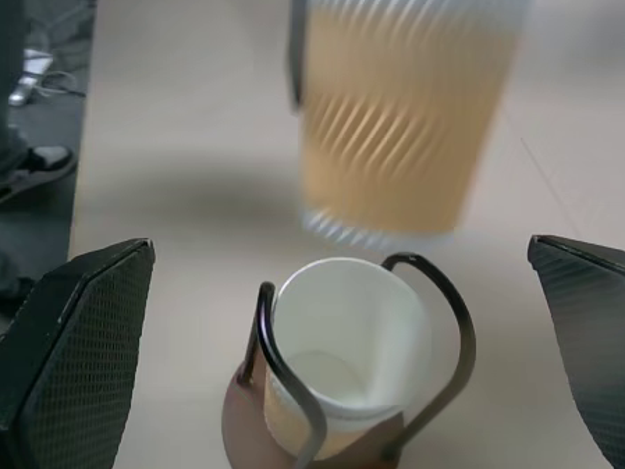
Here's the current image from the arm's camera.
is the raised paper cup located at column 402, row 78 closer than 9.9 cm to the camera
nope
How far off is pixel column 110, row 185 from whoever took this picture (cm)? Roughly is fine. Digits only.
39
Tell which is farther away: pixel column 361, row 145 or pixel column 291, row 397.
pixel column 291, row 397
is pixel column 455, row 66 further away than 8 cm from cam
yep
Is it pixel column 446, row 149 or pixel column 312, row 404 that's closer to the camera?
pixel column 446, row 149
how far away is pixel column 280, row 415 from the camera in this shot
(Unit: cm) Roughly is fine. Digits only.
26
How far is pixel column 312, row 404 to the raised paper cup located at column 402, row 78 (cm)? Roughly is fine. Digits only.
12
